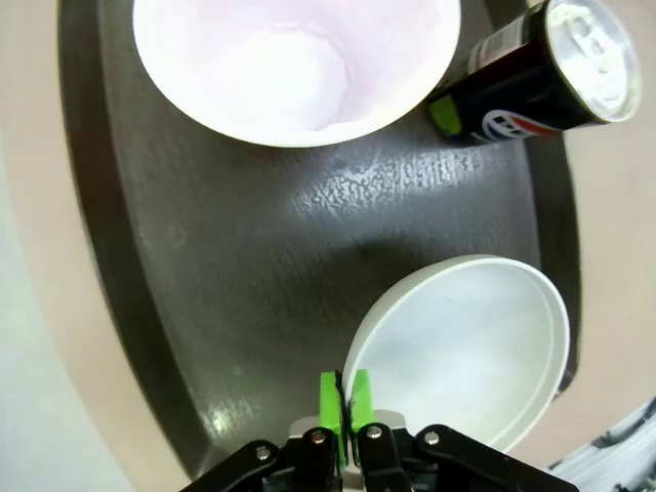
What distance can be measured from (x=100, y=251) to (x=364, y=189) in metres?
0.163

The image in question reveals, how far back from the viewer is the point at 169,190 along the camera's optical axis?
0.644 feet

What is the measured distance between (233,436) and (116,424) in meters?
0.081

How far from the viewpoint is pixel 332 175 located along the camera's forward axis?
213mm

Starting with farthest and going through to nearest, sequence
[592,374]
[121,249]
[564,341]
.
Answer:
[592,374] > [121,249] > [564,341]

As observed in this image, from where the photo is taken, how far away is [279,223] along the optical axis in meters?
0.207

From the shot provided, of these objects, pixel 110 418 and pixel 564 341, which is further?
pixel 110 418

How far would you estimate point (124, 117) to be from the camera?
18.7cm

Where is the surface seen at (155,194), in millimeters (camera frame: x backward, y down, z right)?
(-196, -34, -94)

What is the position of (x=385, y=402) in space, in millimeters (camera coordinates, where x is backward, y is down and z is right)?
(-157, 67, 30)

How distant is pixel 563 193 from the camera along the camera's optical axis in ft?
0.757

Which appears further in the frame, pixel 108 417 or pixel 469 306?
pixel 108 417

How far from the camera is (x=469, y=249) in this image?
0.231 m

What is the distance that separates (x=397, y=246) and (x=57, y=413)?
26.4cm

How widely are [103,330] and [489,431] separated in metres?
0.226

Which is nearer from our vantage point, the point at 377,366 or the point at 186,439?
the point at 377,366

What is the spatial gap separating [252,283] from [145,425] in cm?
12.3

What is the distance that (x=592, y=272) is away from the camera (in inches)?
10.22

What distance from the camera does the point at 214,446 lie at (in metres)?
0.223

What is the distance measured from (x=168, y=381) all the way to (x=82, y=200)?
124 mm

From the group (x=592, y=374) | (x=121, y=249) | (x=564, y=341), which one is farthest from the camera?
(x=592, y=374)

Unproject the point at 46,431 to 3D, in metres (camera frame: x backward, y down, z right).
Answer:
(-0.201, 0.132, -0.204)

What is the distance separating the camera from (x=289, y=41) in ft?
0.635
